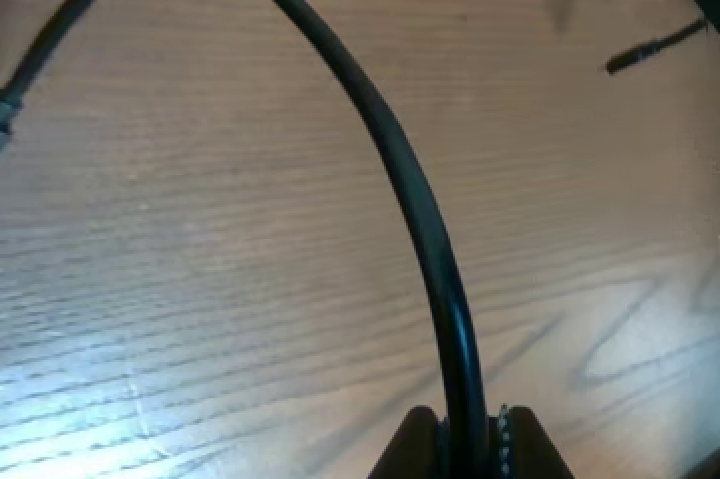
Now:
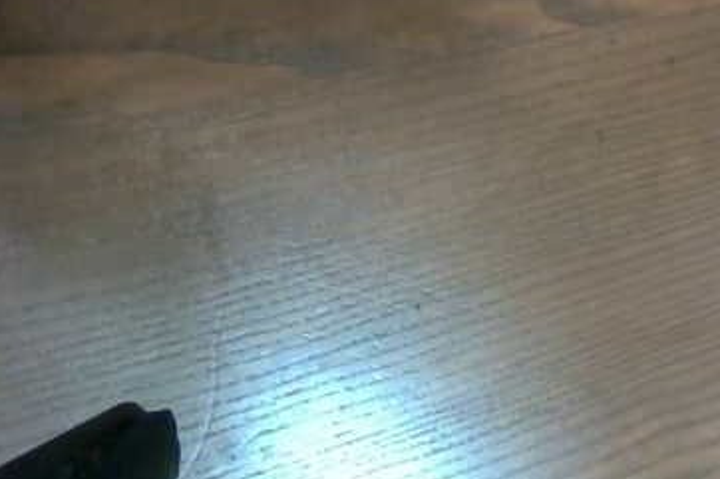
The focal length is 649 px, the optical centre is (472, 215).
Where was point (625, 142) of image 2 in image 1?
[423, 72]
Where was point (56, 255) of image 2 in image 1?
out of view
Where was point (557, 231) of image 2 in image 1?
[360, 133]
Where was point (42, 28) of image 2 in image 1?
out of view
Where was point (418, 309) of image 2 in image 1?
[235, 173]
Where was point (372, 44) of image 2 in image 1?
out of view
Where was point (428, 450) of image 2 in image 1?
[226, 303]
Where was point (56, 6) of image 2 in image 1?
out of view
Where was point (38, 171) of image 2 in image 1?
out of view
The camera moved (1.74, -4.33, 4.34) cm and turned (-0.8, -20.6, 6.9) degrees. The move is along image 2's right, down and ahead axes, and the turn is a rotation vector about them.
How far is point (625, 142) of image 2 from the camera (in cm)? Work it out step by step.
Same point in image 1: (423, 72)
Lens distortion: small
Without the rotation = (423, 72) rotated by (0.8, 20.6, -6.9) degrees = (643, 50)
Disparity in y = 50 - 142 = -92 px
Pixels from centre = 50 - 215 = -165 px
Depth = (focal length · move down - pixels from centre · move ahead) / disparity = (649 · (-4.33) - (-165) · 4.34) / (-92) = (-2810.17 - (-716.1)) / (-92) = -2094.07 / (-92) = 22.8 cm
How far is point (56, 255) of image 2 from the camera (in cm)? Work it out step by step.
Same point in image 1: out of view, so can't triangulate
Depth by eye ≈ 16.6 cm
